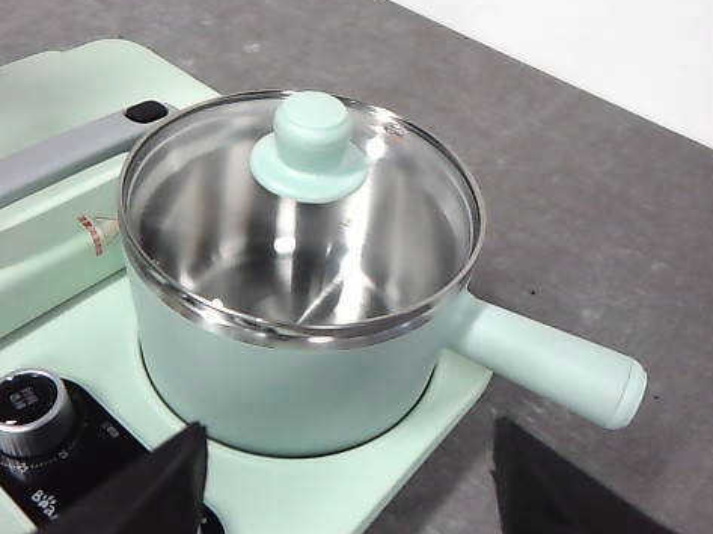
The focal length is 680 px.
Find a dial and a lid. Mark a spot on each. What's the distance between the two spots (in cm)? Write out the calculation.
Dial: pixel (27, 406), depth ~ 28.6 cm
Lid: pixel (266, 180), depth ~ 27.4 cm
Offset in the image plane ~ 13.7 cm
Depth offset = 28.6 - 27.4 = 1.2 cm
Distance = sqrt(offset in the image plane**2 + depth offset**2) = sqrt(13.7**2 + 1.2**2) = 13.8 cm
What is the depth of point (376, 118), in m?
0.323
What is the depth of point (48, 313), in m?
0.344
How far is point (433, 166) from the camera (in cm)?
31.7
